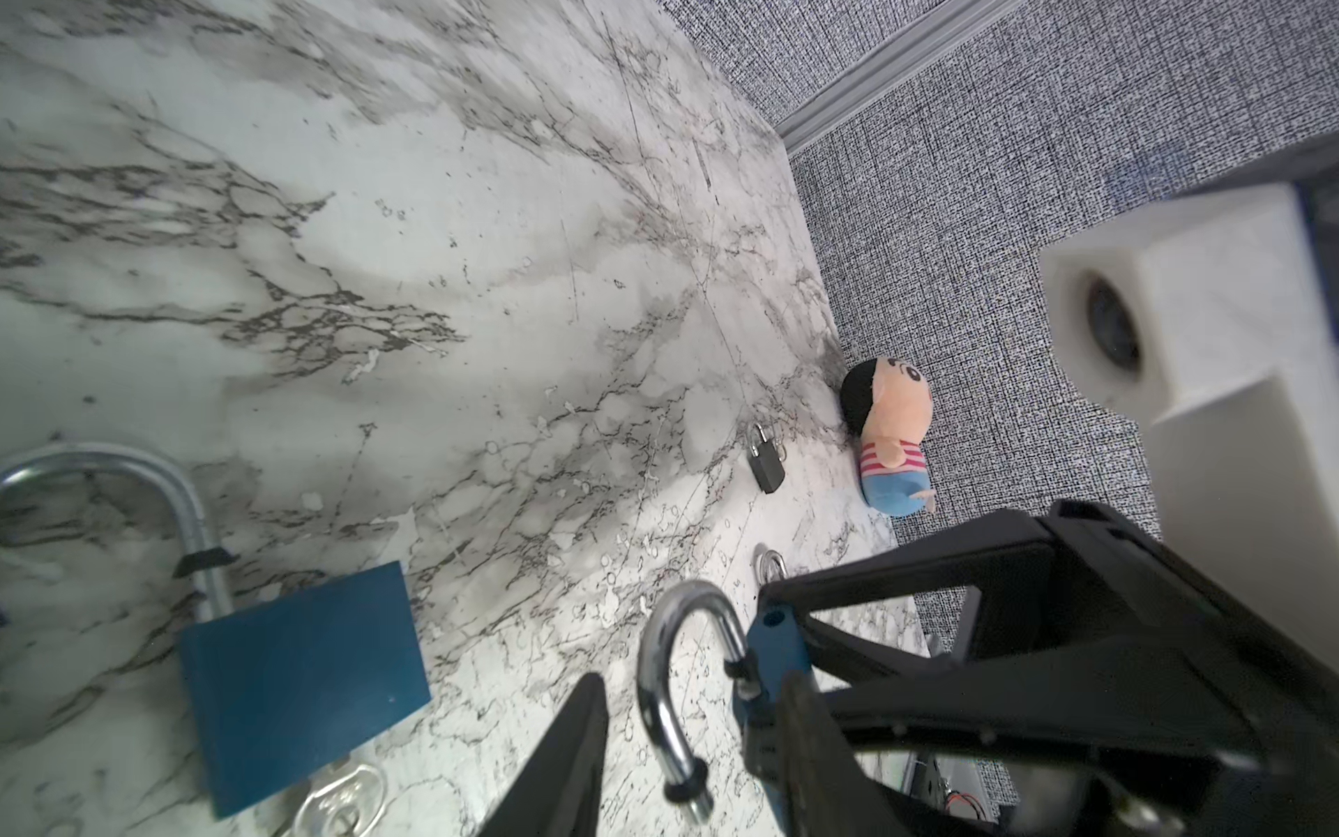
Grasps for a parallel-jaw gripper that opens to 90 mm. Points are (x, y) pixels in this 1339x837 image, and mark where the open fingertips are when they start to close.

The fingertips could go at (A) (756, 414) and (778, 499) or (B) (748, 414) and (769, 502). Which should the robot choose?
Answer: B

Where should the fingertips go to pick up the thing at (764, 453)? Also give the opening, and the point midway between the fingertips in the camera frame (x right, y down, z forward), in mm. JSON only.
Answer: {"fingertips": [[752, 502], [770, 428]], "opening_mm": 76, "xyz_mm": [56, 24, 360]}

